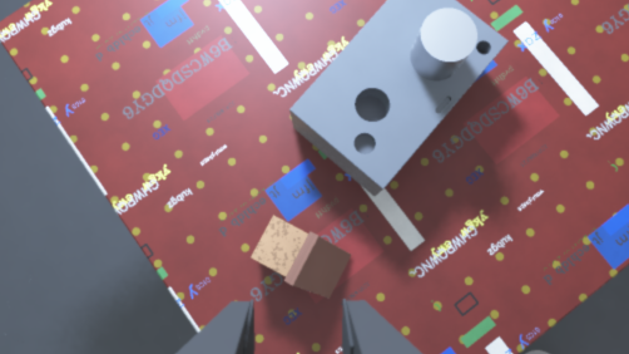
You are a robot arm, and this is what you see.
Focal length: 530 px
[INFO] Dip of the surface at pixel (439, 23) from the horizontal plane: 0°
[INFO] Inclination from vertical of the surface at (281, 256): 90°
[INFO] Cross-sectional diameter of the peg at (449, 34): 2 inches
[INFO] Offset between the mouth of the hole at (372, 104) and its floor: 1 inch
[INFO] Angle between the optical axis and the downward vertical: 7°
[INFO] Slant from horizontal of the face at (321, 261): 62°
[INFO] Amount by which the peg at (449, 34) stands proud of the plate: 2 inches
